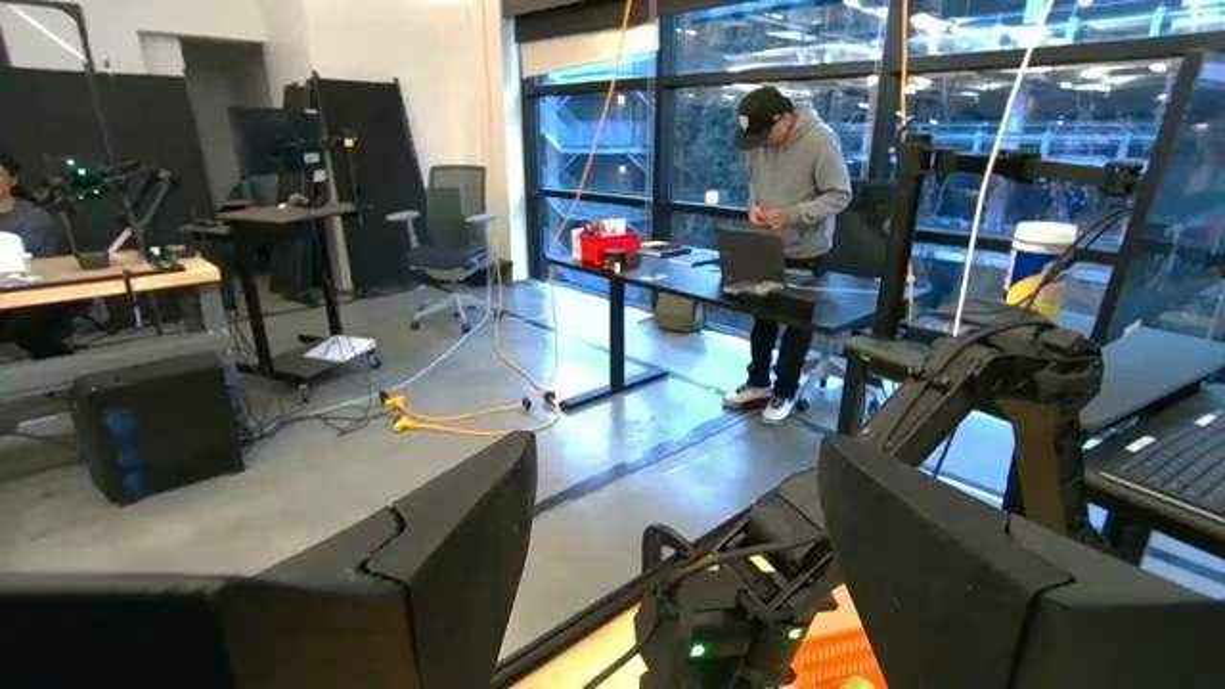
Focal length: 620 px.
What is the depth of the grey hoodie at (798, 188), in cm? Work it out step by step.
Actual span ≈ 35.8 cm
Edges: (767, 209), (842, 159)
Apparent span = √((842 - 767)² + (209 - 159)²) = 90 px
Distance from the camera = focal length · actual span / apparent span = 620 · 35.8 / 90 = 246.6 cm
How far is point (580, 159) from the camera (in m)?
5.159
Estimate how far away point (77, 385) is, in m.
2.292
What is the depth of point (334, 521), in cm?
229.4
